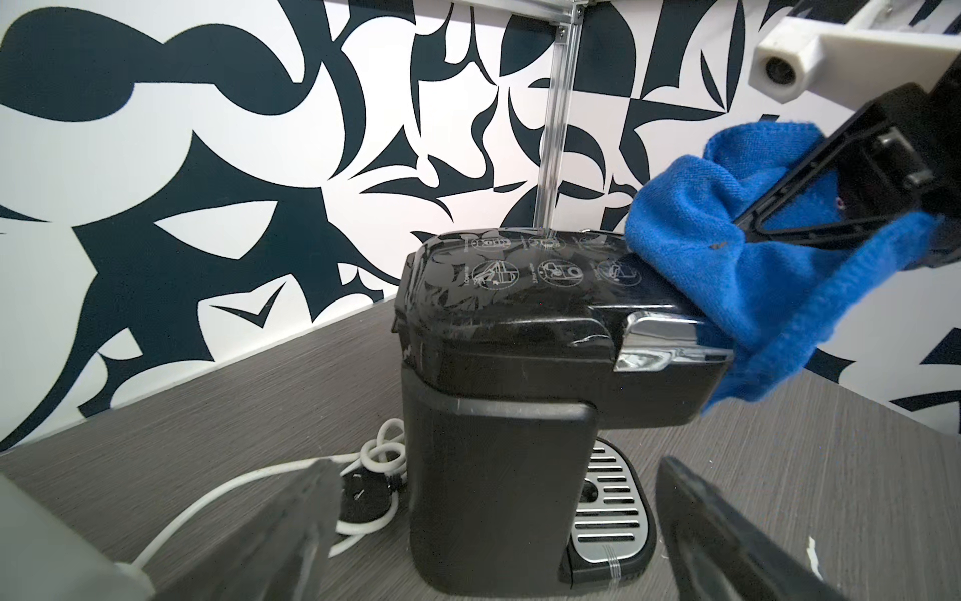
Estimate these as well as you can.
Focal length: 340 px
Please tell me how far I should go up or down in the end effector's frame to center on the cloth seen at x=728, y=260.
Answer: up by 0.030 m
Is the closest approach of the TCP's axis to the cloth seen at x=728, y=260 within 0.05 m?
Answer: no
